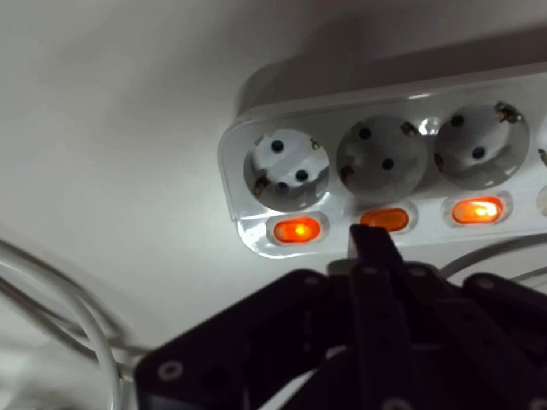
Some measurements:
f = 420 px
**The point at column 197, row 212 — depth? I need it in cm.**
24.2

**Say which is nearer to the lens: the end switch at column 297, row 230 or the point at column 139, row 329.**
end switch at column 297, row 230

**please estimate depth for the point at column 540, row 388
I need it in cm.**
7.1

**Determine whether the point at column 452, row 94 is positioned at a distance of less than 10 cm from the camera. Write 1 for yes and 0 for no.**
0

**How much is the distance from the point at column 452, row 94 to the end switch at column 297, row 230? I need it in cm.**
9.0

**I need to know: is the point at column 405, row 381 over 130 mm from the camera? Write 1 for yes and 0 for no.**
0

